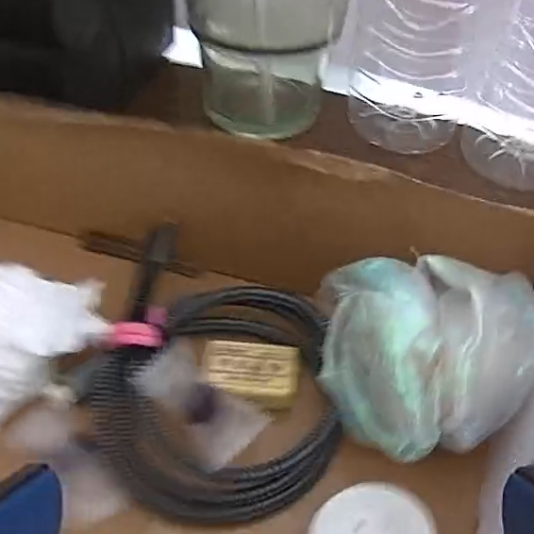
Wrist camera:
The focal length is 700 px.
Operator: Give a pixel on a small yellow box, and its distance along the optical axis in centimeters.
Robot: (252, 373), 24.6 cm
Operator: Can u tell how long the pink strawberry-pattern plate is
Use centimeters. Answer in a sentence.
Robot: I can't spot any pink strawberry-pattern plate.
Operator: Is there a pale green plastic bag in this image? Write 1 for yes and 0 for no.
Robot: 1
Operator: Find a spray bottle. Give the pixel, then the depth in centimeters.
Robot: I can't tell, because I don't see any spray bottle.
